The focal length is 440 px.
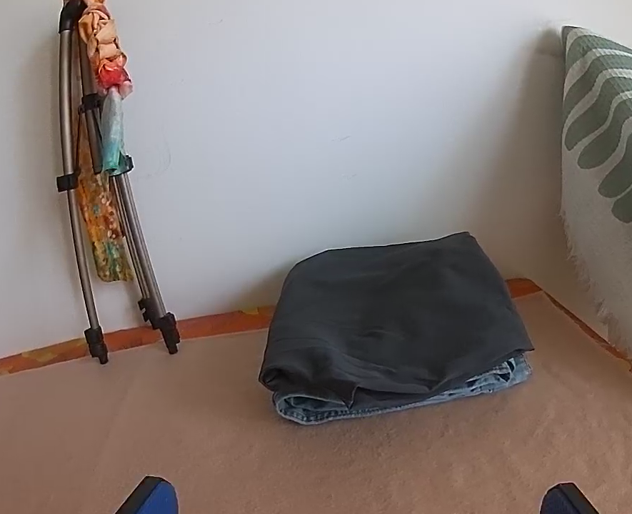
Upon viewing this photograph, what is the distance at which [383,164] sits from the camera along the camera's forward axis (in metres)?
0.61

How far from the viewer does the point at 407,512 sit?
26.4 cm

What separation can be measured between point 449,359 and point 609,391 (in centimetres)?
18.2

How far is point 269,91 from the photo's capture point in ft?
1.84

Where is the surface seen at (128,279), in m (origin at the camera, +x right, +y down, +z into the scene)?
(-0.267, 0.022, 0.593)

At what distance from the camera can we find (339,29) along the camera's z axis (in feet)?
1.76

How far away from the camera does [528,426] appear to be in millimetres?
332

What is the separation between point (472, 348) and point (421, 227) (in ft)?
1.00

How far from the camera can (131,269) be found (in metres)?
0.59

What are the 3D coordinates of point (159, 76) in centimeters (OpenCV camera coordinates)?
(-20.9, -25.0, 53.4)

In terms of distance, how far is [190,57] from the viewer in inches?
20.92

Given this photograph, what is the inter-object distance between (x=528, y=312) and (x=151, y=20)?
640 mm

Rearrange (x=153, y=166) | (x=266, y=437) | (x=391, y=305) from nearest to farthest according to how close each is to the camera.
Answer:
(x=266, y=437), (x=391, y=305), (x=153, y=166)

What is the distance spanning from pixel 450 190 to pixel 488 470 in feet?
1.41

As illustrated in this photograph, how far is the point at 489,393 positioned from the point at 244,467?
0.24m

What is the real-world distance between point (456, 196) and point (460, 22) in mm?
264

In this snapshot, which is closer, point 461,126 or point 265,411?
point 265,411

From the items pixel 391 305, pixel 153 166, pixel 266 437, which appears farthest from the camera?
pixel 153 166

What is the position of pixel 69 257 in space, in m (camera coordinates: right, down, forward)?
(-0.375, -0.018, 0.602)

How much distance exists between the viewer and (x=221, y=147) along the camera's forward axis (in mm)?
580

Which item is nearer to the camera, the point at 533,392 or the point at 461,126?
the point at 533,392

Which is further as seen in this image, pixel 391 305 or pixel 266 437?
pixel 391 305

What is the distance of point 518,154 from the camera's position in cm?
61.6
